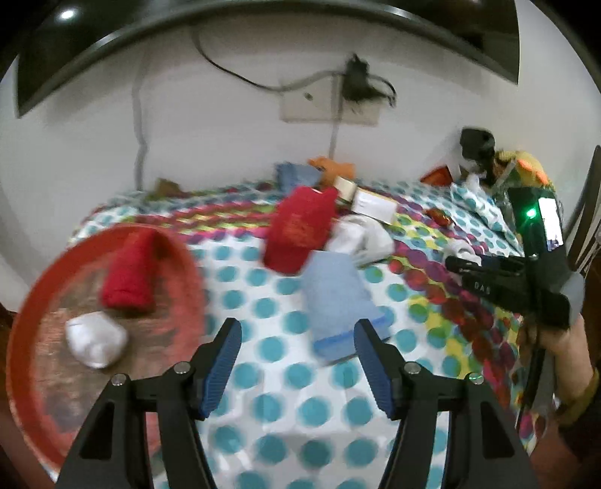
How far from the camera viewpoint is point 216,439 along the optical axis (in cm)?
12.7

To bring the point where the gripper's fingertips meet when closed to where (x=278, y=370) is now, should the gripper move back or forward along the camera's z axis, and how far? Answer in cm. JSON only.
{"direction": "forward", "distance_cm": 4.3}

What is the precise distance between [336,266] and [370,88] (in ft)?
0.984

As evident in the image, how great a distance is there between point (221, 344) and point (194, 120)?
37.5cm

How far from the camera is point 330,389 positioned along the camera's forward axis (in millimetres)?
161

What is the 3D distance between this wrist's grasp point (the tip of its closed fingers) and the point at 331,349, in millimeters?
60

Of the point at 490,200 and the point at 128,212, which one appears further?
the point at 490,200

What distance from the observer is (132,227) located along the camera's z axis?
255 mm

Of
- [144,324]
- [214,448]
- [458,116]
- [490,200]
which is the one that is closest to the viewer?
[214,448]

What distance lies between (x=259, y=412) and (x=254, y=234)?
21.4 centimetres

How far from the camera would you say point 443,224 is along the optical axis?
313mm

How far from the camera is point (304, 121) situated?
1.114 ft

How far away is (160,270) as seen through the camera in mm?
247

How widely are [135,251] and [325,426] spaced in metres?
0.246

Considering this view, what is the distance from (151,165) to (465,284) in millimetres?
508

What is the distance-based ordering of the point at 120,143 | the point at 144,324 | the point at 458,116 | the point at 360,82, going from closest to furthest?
the point at 144,324 < the point at 360,82 < the point at 120,143 < the point at 458,116

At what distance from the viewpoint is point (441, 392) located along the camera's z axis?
0.061m

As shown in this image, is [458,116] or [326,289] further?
[458,116]

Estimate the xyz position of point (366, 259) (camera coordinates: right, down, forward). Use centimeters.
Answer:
(7.6, 0.0, 24.4)

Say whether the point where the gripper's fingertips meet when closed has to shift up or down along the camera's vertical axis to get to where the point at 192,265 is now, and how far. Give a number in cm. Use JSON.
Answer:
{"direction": "up", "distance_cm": 2.9}

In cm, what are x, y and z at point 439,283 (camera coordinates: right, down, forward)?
(17.2, 2.8, 24.0)

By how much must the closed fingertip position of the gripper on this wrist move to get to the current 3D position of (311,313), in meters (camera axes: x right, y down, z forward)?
(0.012, 0.011, 0.061)

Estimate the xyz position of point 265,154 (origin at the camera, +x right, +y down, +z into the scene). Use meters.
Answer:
(-0.055, -0.185, 0.376)

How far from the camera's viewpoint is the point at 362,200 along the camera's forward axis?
0.263 m

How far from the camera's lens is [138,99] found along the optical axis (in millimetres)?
253

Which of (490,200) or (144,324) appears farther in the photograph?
(490,200)

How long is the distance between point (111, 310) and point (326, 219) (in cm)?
27.3
